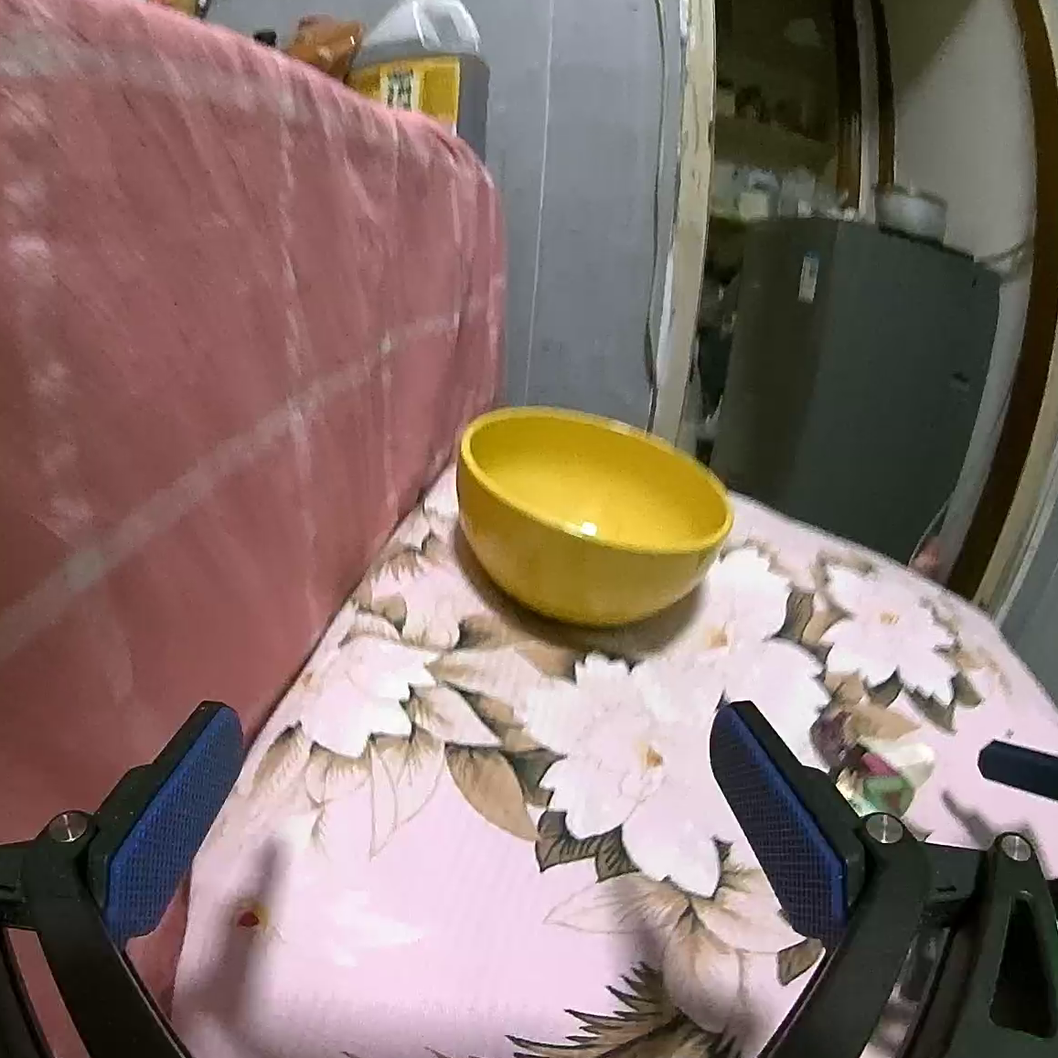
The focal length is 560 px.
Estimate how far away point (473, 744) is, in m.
0.184
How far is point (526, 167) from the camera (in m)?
0.530
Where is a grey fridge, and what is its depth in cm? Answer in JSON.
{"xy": [866, 333], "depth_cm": 82.1}
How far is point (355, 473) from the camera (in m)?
0.244
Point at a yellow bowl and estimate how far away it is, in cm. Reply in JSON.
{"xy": [592, 481], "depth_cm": 31.9}
